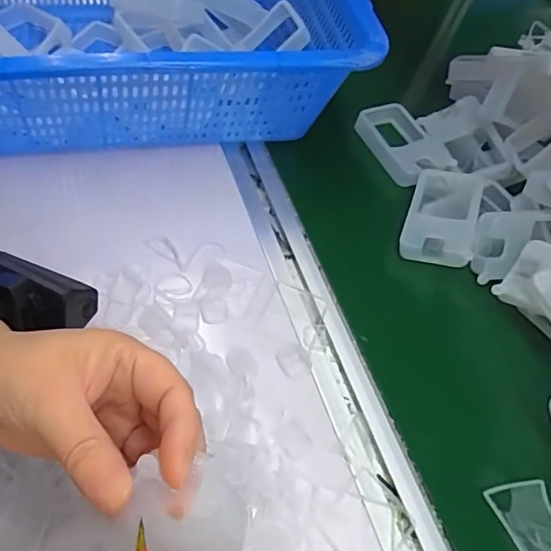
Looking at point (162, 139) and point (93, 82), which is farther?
point (162, 139)

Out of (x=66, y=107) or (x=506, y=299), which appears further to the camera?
(x=506, y=299)

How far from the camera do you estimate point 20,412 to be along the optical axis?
0.187 meters

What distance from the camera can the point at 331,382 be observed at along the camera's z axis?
0.370 metres

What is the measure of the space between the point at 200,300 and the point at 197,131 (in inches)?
6.54

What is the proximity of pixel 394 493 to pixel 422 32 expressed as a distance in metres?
0.881

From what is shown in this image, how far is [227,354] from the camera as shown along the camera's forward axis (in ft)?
1.169

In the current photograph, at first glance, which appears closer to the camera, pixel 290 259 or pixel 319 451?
pixel 319 451

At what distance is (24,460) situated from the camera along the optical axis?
27.9 cm

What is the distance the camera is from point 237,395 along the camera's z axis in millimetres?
340

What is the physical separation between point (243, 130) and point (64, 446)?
34.6cm

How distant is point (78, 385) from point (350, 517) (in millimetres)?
200

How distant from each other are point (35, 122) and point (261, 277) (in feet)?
0.738

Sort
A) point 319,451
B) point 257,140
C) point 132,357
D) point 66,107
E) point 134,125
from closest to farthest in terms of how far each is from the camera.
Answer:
1. point 132,357
2. point 319,451
3. point 66,107
4. point 134,125
5. point 257,140

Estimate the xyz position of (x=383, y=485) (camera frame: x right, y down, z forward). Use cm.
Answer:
(6.7, 13.4, 33.6)

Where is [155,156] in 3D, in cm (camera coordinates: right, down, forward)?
(-11.5, -11.3, 46.3)

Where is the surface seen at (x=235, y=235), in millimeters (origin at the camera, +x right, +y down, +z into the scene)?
(-36, -34, 424)

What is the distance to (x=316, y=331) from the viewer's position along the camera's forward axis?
1.267ft

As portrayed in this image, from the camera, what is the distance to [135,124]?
1.358ft

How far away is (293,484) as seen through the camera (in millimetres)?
318

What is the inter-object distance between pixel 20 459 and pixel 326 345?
222 mm

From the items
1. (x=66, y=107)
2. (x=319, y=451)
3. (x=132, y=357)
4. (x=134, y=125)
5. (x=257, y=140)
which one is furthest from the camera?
(x=257, y=140)

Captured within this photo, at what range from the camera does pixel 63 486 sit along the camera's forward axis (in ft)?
0.938
